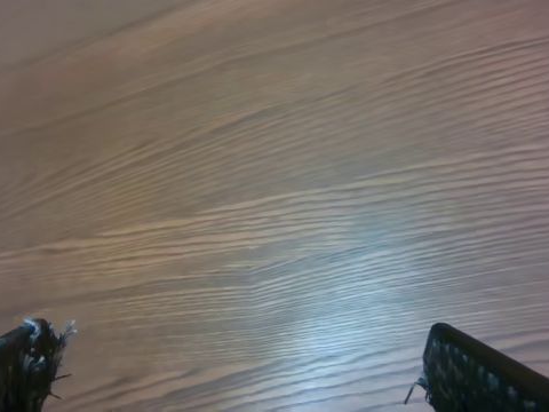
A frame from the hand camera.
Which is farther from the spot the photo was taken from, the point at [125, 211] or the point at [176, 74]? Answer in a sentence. Between the point at [176, 74] and the point at [125, 211], the one that lies farther from the camera is the point at [176, 74].
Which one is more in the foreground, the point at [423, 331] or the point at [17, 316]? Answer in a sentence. Of the point at [17, 316] and the point at [423, 331], the one nearer the lens is the point at [423, 331].
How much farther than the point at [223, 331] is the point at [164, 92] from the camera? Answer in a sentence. The point at [164, 92] is more remote from the camera than the point at [223, 331] by 15.5 cm.
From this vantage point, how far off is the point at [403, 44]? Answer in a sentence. The point at [403, 44] appears at a camera distance of 44.2 cm.
